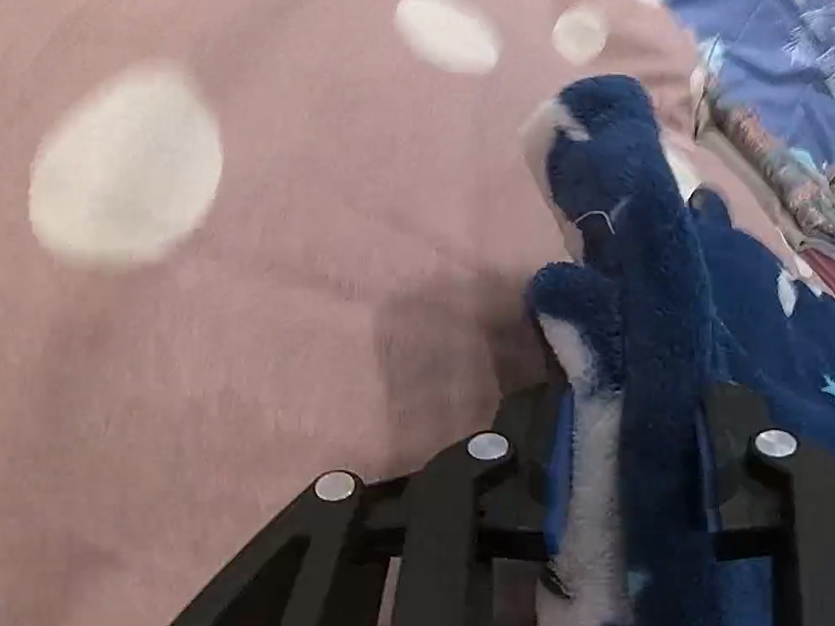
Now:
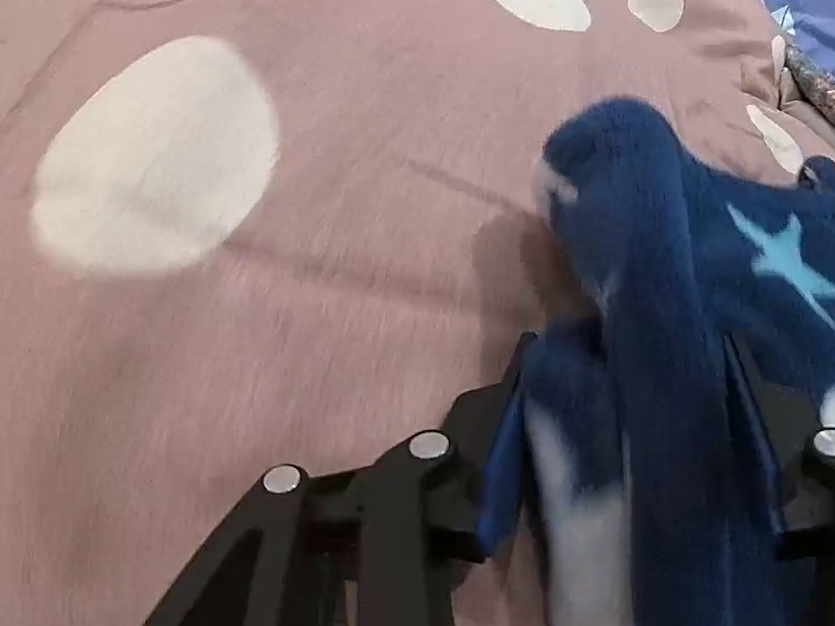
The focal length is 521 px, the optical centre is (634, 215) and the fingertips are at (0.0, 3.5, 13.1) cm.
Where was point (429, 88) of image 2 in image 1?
[351, 120]
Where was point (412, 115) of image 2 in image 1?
[335, 141]
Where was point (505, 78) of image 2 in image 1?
[416, 114]
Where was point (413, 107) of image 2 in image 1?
[336, 134]
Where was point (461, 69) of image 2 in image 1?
[380, 103]
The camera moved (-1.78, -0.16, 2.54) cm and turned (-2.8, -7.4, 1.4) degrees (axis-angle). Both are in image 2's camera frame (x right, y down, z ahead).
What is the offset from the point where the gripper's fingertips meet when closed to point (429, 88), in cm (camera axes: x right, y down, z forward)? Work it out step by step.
Match in image 1: (351, 120)
Lens distortion: too large to triangulate
Estimated depth: about 15.6 cm
Right of the camera: about -6.7 cm
Down from the camera: about -4.1 cm
Offset = (right, down, depth) - fingertips = (-6.7, -4.1, 15.6) - (0.0, 3.5, 13.1) = (-6.7, -7.6, 2.5) cm
Between the fingers? no
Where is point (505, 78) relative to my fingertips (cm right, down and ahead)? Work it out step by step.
Match in image 1: (416, 114)
Lens distortion: too large to triangulate
Estimated depth: about 18.5 cm
Right of the camera: about -4.8 cm
Down from the camera: about -5.1 cm
Offset = (right, down, depth) - fingertips = (-4.8, -5.1, 18.5) - (0.0, 3.5, 13.1) = (-4.8, -8.6, 5.4) cm
Between the fingers? no
